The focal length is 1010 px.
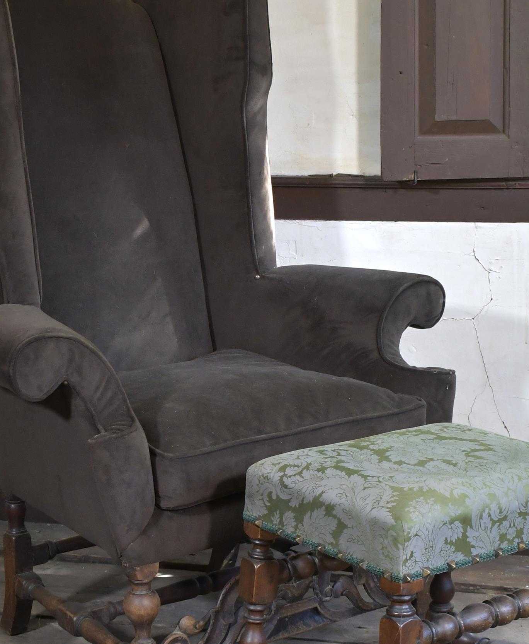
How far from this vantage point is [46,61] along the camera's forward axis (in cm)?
214

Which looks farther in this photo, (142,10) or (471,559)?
(142,10)

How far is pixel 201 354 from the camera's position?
2.27 metres

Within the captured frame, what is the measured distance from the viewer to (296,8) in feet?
8.32

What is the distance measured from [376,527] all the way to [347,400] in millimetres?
492

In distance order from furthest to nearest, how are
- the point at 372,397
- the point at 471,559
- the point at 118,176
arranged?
the point at 118,176 → the point at 372,397 → the point at 471,559

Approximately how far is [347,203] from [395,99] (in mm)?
277

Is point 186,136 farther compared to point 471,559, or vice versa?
point 186,136

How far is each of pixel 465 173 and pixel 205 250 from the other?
66 cm

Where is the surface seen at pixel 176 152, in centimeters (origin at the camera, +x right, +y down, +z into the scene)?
(-20, -38, 231)

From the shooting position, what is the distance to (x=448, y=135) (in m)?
2.43

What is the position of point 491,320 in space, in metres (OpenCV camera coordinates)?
(0.56, 0.00, 2.50)

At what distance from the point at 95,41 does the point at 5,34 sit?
38 centimetres

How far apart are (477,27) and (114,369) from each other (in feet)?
3.93

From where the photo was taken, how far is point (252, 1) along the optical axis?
7.05 feet

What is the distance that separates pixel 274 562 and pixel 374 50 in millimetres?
1425

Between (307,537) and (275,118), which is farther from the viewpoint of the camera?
(275,118)

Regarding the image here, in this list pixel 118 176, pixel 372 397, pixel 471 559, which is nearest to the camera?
pixel 471 559

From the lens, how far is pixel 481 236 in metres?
2.48

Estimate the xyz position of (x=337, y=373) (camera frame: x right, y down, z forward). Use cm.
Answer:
(15, 10, 201)

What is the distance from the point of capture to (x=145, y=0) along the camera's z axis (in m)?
2.37

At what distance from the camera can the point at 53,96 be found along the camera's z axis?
214cm

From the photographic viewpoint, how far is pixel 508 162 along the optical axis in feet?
7.90
